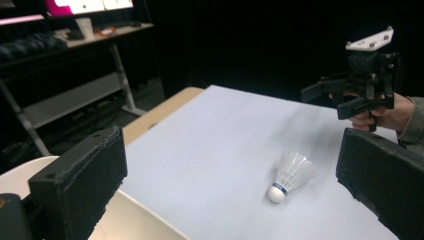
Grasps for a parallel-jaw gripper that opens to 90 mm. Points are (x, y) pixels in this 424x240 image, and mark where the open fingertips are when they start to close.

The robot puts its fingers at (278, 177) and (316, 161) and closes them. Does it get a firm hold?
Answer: No

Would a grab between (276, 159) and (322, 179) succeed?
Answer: Yes

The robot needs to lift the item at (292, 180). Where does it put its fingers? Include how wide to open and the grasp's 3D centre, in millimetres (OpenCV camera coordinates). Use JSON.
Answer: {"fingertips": [[272, 162], [322, 181]], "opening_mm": 81, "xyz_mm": [140, 86, 356]}

